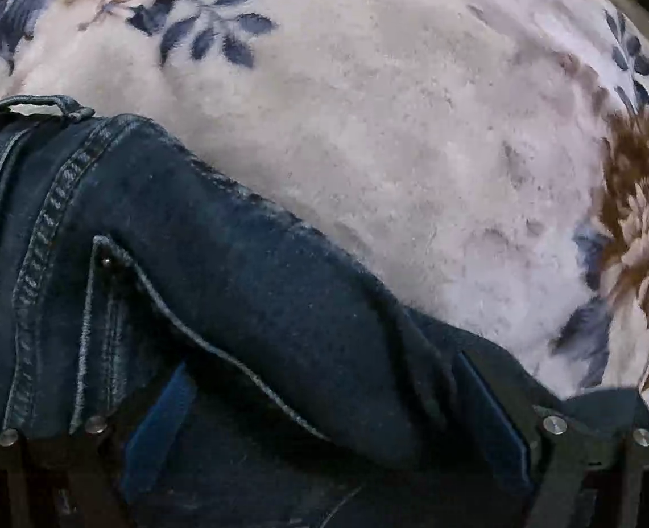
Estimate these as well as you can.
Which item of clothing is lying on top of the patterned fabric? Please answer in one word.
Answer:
Jeans
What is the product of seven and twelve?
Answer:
The product of seven and twelve is eighty-four.
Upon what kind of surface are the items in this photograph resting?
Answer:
The surface is a soft, pale, plush fabric with a floral and leaf pattern.
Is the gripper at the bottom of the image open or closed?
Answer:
It is open.
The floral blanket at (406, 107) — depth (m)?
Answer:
0.127
